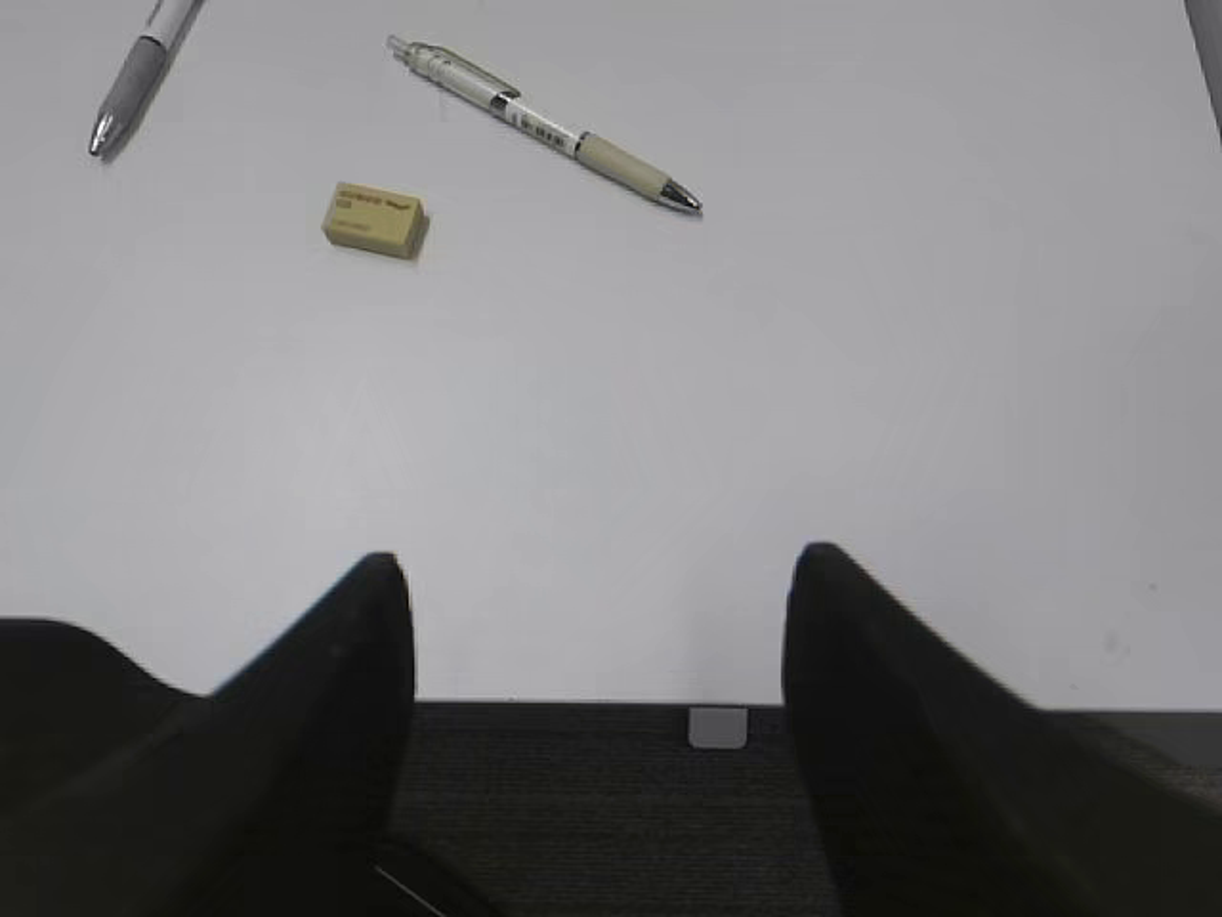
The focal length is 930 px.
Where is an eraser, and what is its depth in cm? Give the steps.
Pixel: (367, 218)
Endpoints: (330, 211), (419, 229)
Size in the image = √((419 − 330)² + (229 − 211)²) = 91 px
Actual size ≈ 3.3 cm
Depth = focal length × actual size ÷ size in the image = 930 × 3.3 ÷ 91 = 33.7 cm
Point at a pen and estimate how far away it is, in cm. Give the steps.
Pixel: (440, 65)
Endpoints: (391, 38), (702, 210)
Size in the image = √((702 − 391)² + (210 − 38)²) = 355 px
Actual size ≈ 14.8 cm
Depth = focal length × actual size ÷ size in the image = 930 × 14.8 ÷ 355 = 38.8 cm
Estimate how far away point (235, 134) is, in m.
0.37
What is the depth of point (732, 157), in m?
0.38
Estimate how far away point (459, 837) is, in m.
0.94
